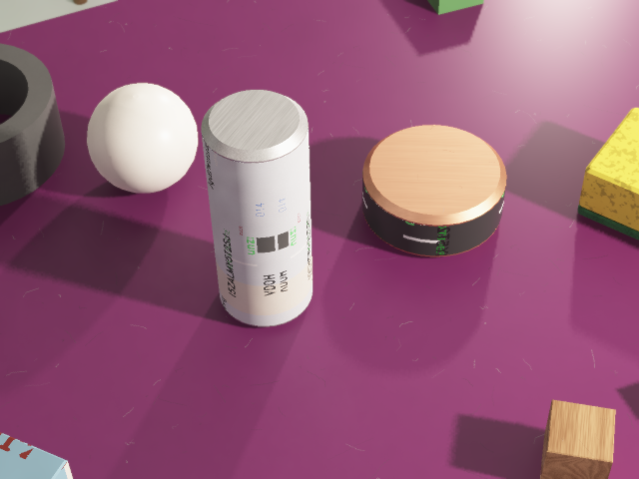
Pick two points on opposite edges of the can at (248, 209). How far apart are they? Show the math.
Physical span ≈ 5.1 cm
Edges: (211, 213), (309, 203)
Span in pixels = √((309 - 211)² + (213 - 203)²) = 99 px
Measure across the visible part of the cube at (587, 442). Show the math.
Physical span ≈ 3.3 cm
Edges: (544, 439), (613, 445)
Span in pixels = √((613 - 544)² + (445 - 439)²) = 69 px
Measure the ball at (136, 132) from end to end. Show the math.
Physical span ≈ 6.5 cm
Edges: (103, 99), (181, 177)
Span in pixels = √((181 - 103)² + (177 - 99)²) = 110 px
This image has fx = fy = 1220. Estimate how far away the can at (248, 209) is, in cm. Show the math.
Distance = focal length × physical span / span in pixels = 1220 × 5.1 / 99 = 62.8 cm
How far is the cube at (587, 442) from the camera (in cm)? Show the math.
Distance = focal length × physical span / span in pixels = 1220 × 3.3 / 69 = 58.3 cm
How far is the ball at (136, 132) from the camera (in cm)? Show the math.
Distance = focal length × physical span / span in pixels = 1220 × 6.5 / 110 = 72.1 cm
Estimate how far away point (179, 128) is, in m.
0.721
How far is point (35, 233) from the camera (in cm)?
73.6
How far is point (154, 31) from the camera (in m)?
0.870
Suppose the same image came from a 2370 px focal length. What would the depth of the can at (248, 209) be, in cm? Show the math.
Distance = focal length × physical span / span in pixels = 2370 × 5.1 / 99 = 122.1 cm
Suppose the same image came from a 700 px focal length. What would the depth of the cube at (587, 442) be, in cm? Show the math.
Distance = focal length × physical span / span in pixels = 700 × 3.3 / 69 = 33.5 cm
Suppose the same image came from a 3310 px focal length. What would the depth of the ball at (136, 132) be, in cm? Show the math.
Distance = focal length × physical span / span in pixels = 3310 × 6.5 / 110 = 195.6 cm
